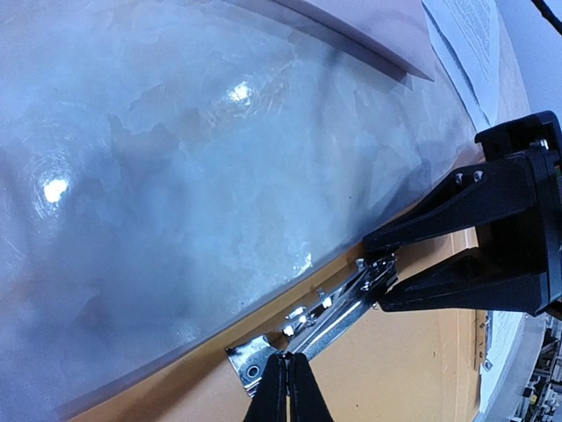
Pick the farther one: the surface at [400, 251] or the surface at [469, 154].
I think the surface at [469, 154].

For my depth test, please say which of the surface at [284, 310] and the surface at [484, 261] is the farther object.
The farther one is the surface at [484, 261].

Is the surface at [435, 106] more than 14 inches from where the picture was taken?
no

How far is the surface at [384, 54] from me, looking through this camera?
Estimated at 5.5 inches.

If I'm looking through this camera, how far away is the surface at [299, 326]?
About 4.6 inches.

